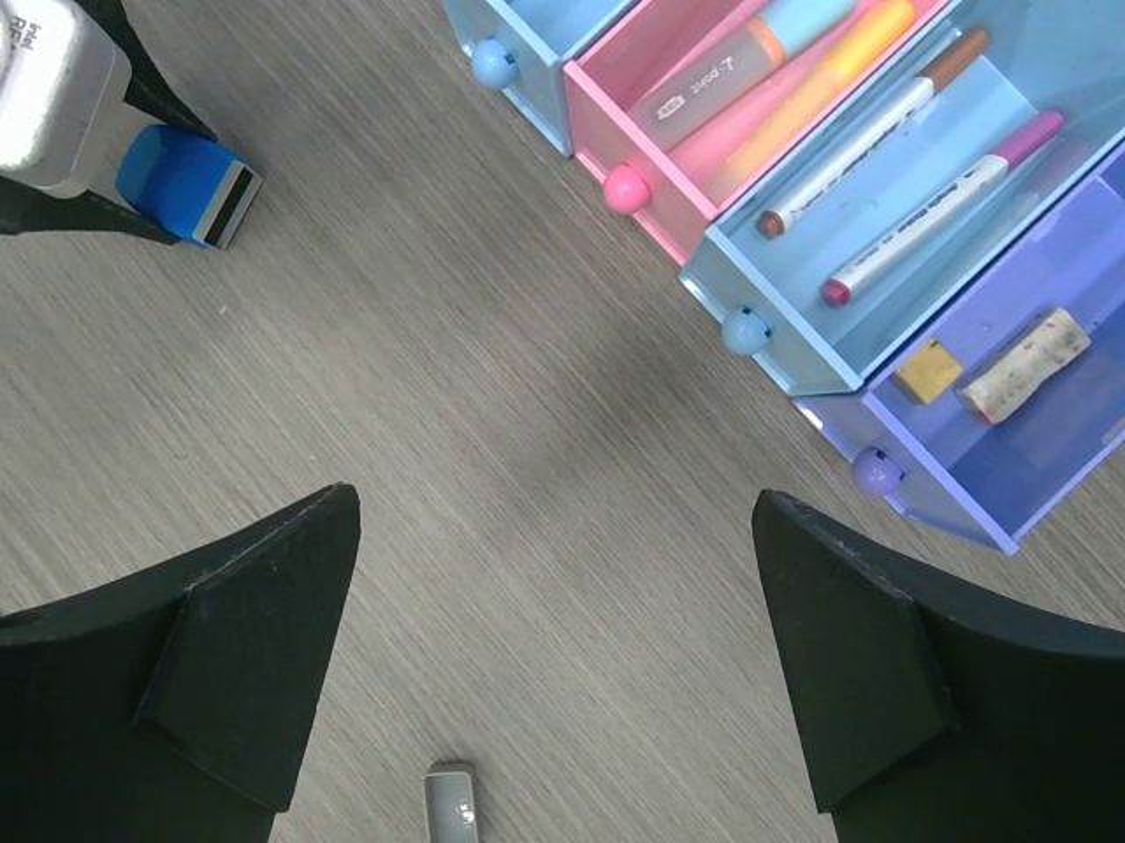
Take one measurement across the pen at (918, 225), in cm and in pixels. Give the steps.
Physical size ≈ 12.4 cm
Endpoints: (824, 300), (1058, 114)
Size in the image = sqrt((1058 - 824)^2 + (300 - 114)^2) = 299 px
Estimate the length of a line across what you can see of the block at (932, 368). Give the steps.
Physical size ≈ 2.4 cm
Endpoints: (907, 392), (950, 353)
Size in the image = sqrt((950 - 907)^2 + (392 - 353)^2) = 58 px
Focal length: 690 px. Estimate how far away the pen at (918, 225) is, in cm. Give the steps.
Depth = focal length * physical size / size in the image = 690 * 12.4 / 299 = 28.6 cm
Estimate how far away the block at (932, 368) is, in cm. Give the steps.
Depth = focal length * physical size / size in the image = 690 * 2.4 / 58 = 28.6 cm
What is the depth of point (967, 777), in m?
0.071
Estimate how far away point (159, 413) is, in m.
0.317
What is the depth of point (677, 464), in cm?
30.8
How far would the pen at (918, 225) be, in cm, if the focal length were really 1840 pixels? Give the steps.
Depth = focal length * physical size / size in the image = 1840 * 12.4 / 299 = 76.3 cm
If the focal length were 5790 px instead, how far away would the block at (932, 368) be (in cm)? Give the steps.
Depth = focal length * physical size / size in the image = 5790 * 2.4 / 58 = 239.6 cm
